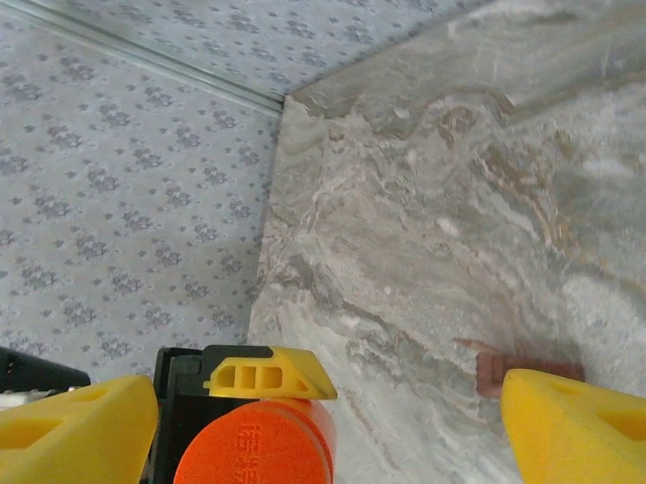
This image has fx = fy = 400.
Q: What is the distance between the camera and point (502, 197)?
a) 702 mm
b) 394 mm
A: b) 394 mm
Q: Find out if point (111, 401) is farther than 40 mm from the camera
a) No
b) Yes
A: b) Yes
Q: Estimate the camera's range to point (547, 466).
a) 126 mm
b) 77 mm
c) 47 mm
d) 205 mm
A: b) 77 mm
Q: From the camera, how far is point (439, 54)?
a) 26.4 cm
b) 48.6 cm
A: b) 48.6 cm
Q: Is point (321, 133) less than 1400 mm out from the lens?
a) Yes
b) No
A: a) Yes
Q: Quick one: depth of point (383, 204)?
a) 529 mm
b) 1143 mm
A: a) 529 mm
